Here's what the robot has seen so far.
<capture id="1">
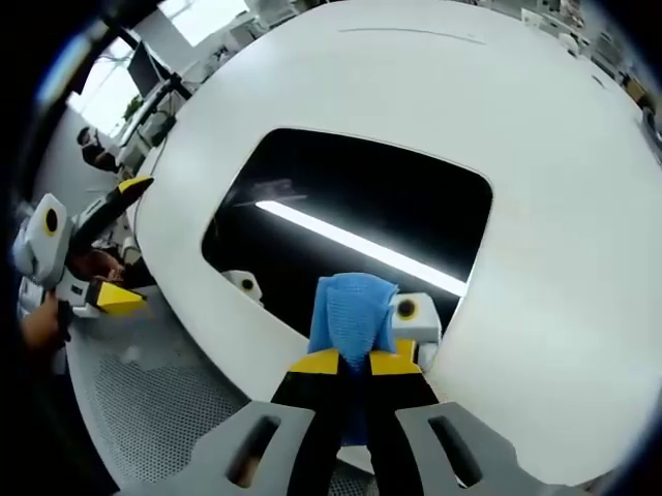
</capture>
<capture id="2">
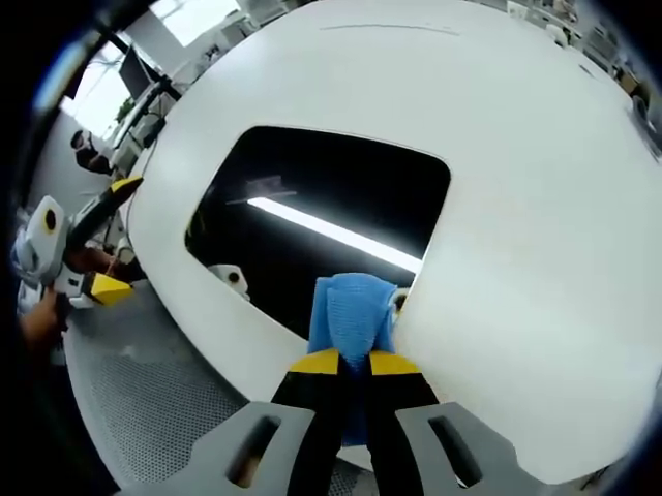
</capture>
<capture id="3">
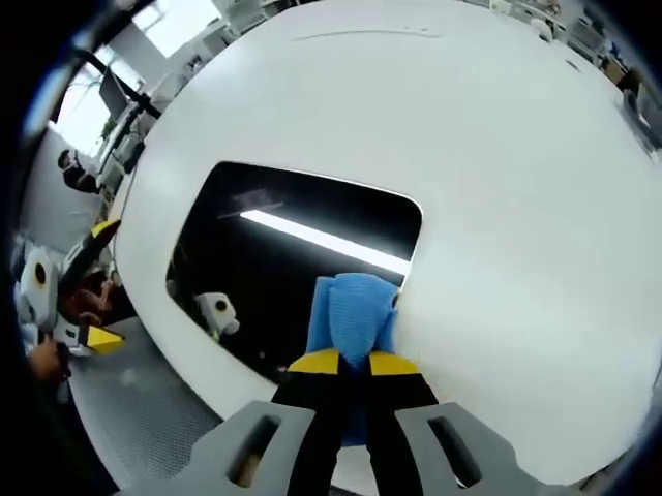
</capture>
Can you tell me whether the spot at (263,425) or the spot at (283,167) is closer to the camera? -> The spot at (263,425).
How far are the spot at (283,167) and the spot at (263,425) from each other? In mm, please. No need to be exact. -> ~190 mm.
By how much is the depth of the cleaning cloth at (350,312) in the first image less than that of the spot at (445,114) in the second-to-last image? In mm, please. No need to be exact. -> 54 mm.
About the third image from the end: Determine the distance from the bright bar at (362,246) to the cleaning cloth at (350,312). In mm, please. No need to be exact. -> ~53 mm.
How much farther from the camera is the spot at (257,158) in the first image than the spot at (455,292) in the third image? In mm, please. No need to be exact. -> 73 mm.
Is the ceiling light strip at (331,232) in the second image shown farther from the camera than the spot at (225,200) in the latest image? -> No.
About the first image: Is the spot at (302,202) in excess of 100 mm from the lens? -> Yes.
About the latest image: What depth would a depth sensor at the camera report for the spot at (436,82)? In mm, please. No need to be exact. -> ~173 mm.
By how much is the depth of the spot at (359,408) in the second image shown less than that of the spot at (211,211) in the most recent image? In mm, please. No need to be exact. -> 97 mm.
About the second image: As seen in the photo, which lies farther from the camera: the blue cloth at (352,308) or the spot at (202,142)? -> The spot at (202,142).
